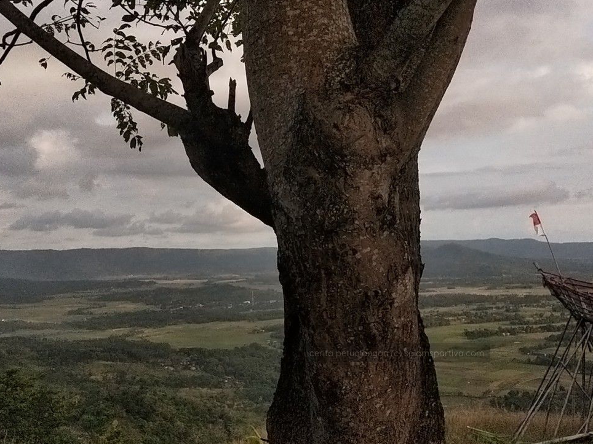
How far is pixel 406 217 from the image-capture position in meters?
2.20

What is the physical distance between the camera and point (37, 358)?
10493 mm

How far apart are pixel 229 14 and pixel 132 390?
7540 mm

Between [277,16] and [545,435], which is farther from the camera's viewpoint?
[545,435]

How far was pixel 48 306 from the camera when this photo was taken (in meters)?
12.8

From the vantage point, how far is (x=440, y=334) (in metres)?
11.1

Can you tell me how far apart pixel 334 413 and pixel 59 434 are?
627 cm

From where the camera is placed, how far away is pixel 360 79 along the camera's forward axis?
194 cm

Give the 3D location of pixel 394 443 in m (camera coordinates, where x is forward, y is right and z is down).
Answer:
(1.96, 0.34, 0.77)

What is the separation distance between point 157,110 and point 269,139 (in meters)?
0.85

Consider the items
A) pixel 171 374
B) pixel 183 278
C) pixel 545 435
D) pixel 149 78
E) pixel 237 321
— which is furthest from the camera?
pixel 183 278

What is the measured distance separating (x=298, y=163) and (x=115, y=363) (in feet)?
36.1

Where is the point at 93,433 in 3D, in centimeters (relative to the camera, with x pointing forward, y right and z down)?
(761, -279, 291)

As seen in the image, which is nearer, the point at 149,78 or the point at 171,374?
the point at 149,78

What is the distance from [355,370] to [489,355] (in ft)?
37.8

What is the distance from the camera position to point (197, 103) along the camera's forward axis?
2666 millimetres

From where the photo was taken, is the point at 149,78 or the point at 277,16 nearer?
the point at 277,16

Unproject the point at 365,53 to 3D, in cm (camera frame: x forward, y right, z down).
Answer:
(200, 24, -59)

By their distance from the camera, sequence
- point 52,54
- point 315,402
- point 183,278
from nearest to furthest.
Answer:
point 315,402, point 52,54, point 183,278

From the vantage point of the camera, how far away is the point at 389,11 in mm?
2452

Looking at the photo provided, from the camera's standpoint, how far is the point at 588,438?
7135mm

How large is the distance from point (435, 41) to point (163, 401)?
9479 mm

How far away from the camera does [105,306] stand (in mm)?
13222
